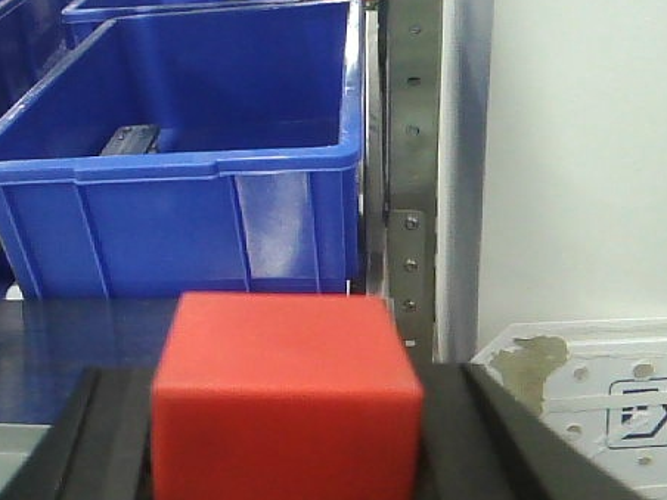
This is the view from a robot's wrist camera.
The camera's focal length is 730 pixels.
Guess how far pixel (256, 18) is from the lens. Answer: Approximately 94.2 centimetres.
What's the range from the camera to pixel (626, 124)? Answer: It's roughly 76.7 centimetres from the lens.
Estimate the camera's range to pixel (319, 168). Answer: Its depth is about 57.0 centimetres.
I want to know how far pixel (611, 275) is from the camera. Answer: 83.5 centimetres, roughly.
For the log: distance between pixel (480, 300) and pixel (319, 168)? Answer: About 36.2 centimetres apart.
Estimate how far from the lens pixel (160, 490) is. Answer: 8.4 centimetres from the camera.
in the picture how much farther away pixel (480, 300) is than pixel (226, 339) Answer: By about 77.0 centimetres.
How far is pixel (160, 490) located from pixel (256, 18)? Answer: About 92.4 centimetres, straight-line.
